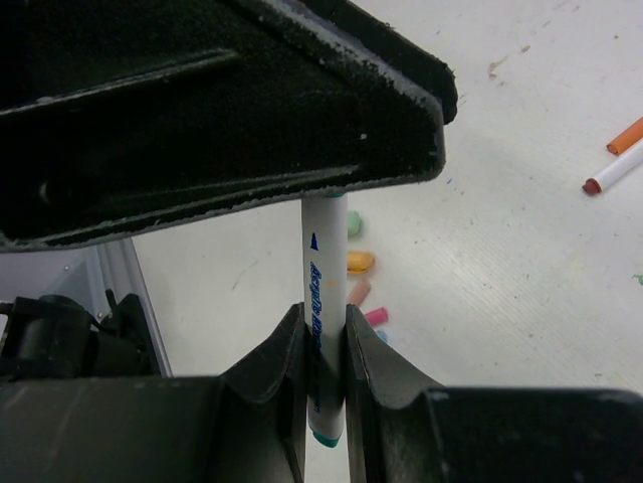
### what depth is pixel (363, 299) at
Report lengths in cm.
About 35.3 cm from the camera.

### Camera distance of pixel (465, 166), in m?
Around 0.355 m.

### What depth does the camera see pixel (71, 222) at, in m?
The camera is 0.075 m from pixel (71, 222).

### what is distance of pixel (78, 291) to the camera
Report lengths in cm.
Around 60.1 cm.

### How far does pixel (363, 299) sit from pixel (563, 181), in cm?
18.7 cm

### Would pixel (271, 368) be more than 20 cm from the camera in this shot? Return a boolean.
False

